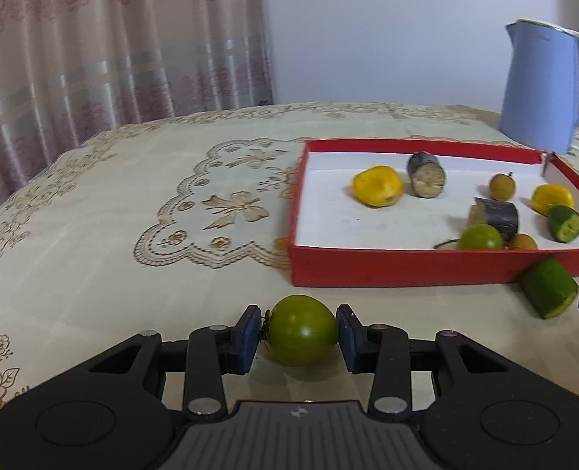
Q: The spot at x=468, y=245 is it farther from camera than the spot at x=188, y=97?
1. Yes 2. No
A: 2.
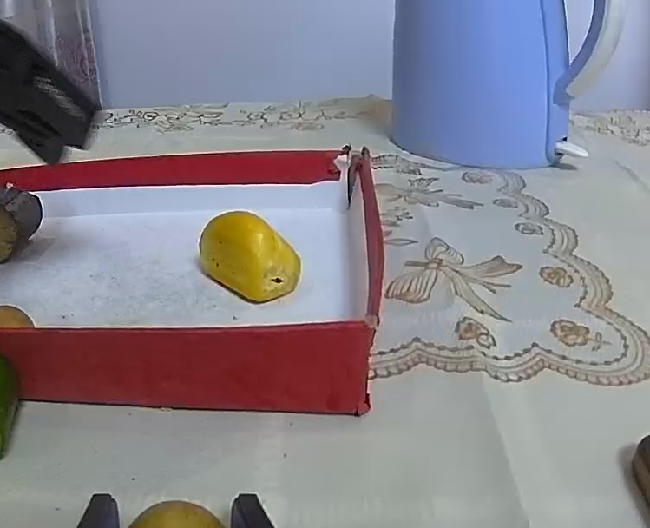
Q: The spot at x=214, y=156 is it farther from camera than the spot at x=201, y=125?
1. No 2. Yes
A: 1.
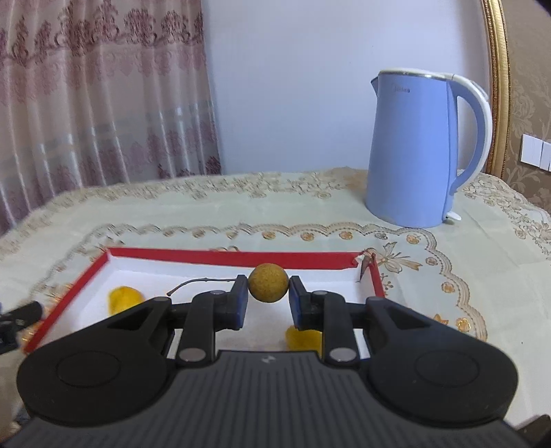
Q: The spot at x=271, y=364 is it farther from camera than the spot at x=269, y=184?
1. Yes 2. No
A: 2.
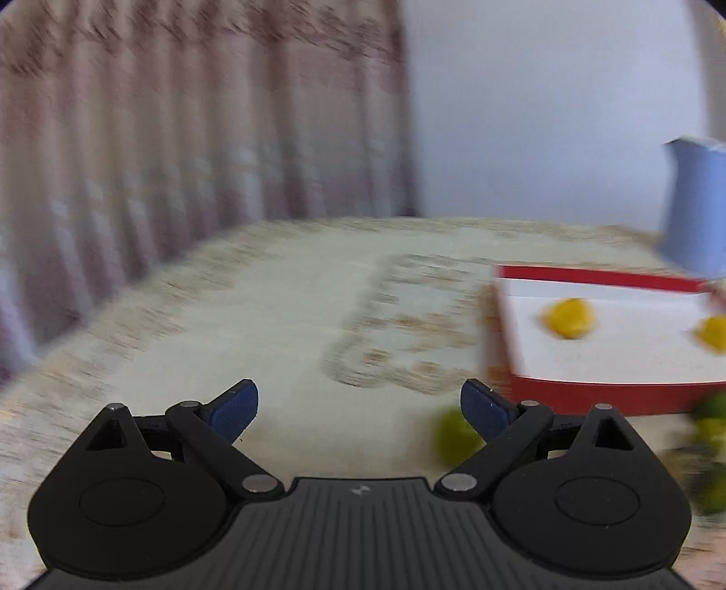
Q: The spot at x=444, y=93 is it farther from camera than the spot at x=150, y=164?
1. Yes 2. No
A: 1.
